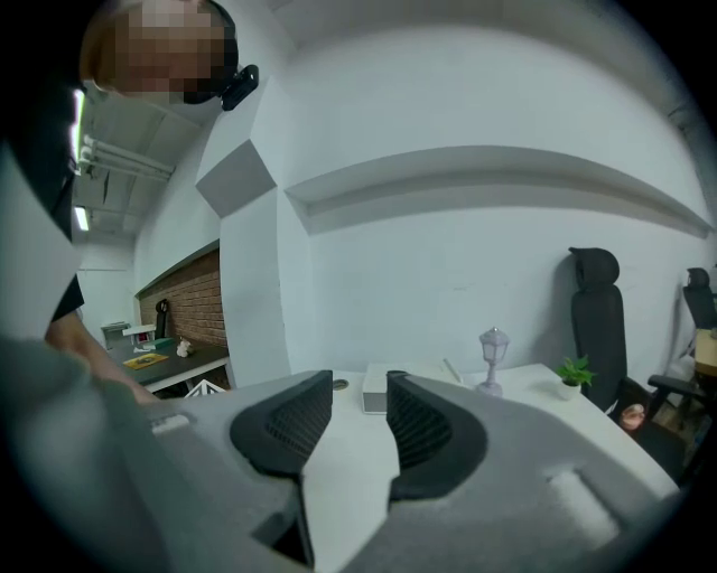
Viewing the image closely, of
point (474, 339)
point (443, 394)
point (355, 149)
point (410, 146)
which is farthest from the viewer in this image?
point (474, 339)

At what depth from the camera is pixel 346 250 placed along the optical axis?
0.672 meters

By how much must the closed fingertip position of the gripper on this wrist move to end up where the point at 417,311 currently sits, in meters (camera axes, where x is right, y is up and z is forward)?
(0.221, -0.042, 0.491)

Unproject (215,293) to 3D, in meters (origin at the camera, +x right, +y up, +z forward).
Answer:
(-1.029, -0.057, 0.997)

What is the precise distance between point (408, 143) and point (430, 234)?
12.55 inches

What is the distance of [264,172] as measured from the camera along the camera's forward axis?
50.8 cm

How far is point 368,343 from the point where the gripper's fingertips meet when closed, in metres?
0.578

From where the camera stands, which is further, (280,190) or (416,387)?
(280,190)

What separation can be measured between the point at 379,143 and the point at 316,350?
822mm

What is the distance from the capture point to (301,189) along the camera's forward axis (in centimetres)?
59.1

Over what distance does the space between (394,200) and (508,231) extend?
0.448 meters

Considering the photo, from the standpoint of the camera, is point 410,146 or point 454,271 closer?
point 410,146

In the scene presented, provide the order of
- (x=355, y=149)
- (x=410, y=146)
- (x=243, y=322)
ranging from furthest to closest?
(x=243, y=322) > (x=355, y=149) > (x=410, y=146)

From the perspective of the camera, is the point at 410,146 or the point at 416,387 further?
the point at 410,146

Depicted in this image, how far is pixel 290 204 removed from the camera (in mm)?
618

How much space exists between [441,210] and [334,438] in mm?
762

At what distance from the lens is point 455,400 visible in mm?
65

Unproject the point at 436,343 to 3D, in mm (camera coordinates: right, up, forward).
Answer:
(288, -213, 579)

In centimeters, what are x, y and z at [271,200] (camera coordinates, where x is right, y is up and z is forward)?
(-33.1, 32.3, 55.9)

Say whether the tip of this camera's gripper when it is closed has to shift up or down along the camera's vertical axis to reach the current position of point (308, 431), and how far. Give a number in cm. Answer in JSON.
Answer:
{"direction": "down", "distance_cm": 2.8}

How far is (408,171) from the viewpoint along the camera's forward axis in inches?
21.22

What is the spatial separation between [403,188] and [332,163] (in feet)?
0.939

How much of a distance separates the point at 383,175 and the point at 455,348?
69.8 centimetres

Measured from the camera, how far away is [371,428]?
0.322 metres

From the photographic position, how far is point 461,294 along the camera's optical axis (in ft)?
1.809

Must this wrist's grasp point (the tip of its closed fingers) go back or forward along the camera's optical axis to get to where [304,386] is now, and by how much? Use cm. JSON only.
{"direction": "back", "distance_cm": 2.2}

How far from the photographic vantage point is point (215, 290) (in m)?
0.996
